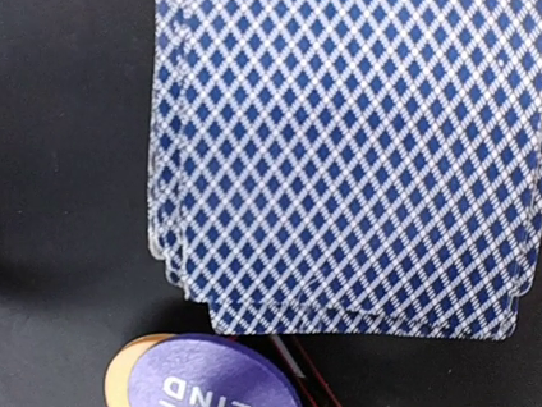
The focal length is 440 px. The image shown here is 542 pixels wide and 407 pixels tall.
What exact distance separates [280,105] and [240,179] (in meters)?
0.015

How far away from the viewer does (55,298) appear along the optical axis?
123 mm

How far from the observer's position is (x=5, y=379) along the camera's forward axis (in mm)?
141

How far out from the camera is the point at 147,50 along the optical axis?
0.330 ft

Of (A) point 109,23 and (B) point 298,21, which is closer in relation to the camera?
(B) point 298,21

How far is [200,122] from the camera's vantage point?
0.240 feet

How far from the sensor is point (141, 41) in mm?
100

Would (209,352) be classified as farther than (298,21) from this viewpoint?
Yes

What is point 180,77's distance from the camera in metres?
0.074

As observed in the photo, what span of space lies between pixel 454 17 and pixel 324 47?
22 mm

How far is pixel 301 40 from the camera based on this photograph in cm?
6.9

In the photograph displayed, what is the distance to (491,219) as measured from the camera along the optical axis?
6.7cm

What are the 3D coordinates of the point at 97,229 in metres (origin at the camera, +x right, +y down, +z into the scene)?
(-0.048, 0.007, 0.114)

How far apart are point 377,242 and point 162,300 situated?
0.065 m

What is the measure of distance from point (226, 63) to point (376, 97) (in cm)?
2.6

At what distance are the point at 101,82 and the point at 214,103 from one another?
0.163 feet

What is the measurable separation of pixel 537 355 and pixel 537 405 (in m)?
0.017

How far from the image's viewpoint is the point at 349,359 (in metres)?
0.104

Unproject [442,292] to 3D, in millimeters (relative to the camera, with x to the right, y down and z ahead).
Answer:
(31, 16, 73)

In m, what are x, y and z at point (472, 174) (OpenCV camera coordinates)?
(0.033, -0.005, 0.066)

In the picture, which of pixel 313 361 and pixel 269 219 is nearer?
pixel 269 219
